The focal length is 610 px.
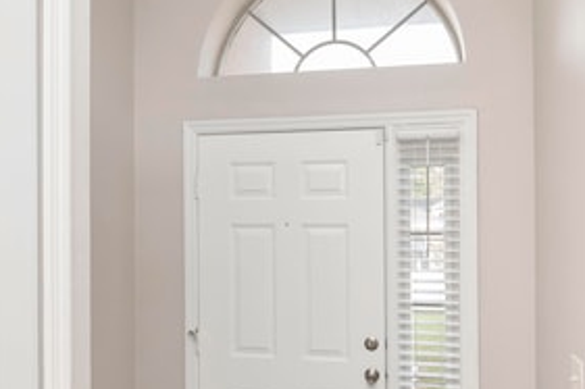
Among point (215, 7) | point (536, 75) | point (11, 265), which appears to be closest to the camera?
point (11, 265)

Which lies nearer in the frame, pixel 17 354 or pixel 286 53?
pixel 17 354

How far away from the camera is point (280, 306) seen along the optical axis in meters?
2.79

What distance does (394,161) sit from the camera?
270 cm

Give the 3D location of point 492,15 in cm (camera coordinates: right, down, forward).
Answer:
(87, -77, 263)

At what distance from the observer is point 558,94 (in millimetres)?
2031

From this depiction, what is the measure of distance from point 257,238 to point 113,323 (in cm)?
75

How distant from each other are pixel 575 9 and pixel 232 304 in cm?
187

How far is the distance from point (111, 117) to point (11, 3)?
1.65m

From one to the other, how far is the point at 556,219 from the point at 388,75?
103 cm

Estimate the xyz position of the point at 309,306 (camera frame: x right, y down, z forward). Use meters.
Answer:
(0.08, 0.52, 2.75)

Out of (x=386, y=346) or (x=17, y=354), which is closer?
(x=17, y=354)

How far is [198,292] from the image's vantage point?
2.89 m

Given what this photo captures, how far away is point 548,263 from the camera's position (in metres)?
2.21

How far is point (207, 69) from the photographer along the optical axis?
300cm

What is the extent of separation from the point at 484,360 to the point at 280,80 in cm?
155

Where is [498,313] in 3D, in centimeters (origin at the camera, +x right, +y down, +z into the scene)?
(89, 51, 254)

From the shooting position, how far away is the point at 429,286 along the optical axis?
267cm

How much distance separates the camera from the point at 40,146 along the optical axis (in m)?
1.26

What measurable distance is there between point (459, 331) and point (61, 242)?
1856 millimetres

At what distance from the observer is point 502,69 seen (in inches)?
102

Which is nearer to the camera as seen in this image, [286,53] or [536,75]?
[536,75]

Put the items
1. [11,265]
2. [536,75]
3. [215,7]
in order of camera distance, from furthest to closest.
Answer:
1. [215,7]
2. [536,75]
3. [11,265]
